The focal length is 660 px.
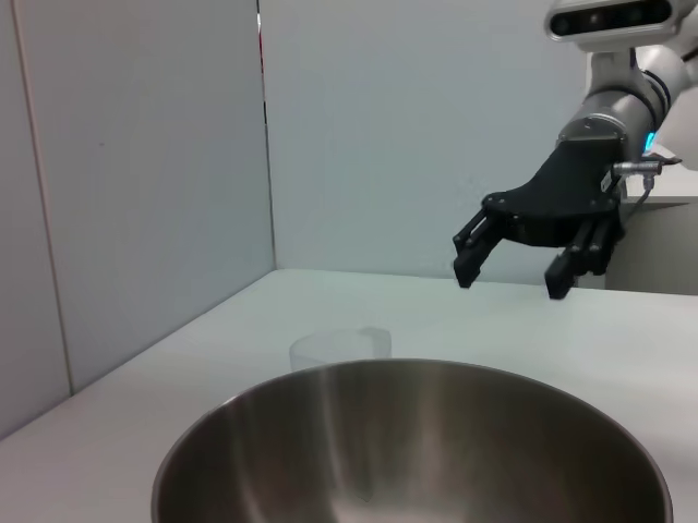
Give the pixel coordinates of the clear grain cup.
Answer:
(339,345)

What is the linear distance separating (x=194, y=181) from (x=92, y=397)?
0.263 metres

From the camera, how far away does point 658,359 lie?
599 mm

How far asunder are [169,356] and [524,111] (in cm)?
48.4

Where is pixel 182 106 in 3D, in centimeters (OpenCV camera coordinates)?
(-16.6, -16.5, 69.7)

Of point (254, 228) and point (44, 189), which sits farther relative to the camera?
point (254, 228)

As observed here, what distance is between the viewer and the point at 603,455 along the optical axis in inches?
12.84

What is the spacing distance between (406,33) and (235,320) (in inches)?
15.57

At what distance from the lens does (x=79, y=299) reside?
572 millimetres

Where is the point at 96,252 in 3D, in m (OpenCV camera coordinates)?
(-0.216, -0.011, 0.589)

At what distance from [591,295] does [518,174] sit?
166mm

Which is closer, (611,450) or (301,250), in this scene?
(611,450)

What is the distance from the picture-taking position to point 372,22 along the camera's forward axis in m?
0.805

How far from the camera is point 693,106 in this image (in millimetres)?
2174

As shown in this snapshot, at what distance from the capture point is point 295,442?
38.5cm

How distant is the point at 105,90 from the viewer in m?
0.586

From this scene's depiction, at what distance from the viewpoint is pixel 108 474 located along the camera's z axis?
17.85 inches

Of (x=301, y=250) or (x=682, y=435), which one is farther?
(x=301, y=250)

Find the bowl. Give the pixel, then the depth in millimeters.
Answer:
(416, 437), 399 millimeters
